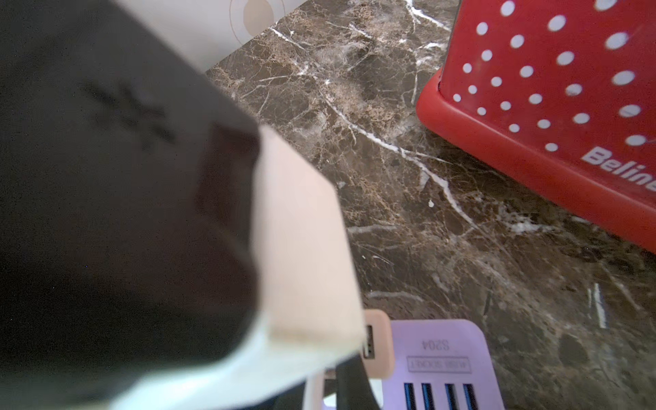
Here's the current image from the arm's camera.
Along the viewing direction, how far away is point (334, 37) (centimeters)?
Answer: 32.0 centimeters
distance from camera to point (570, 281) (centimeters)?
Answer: 15.9 centimeters
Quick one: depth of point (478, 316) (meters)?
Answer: 0.163 meters
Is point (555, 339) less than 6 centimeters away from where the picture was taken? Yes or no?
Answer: No
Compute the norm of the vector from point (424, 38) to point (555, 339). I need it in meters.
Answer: 0.303 meters
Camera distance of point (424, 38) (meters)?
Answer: 0.281 meters
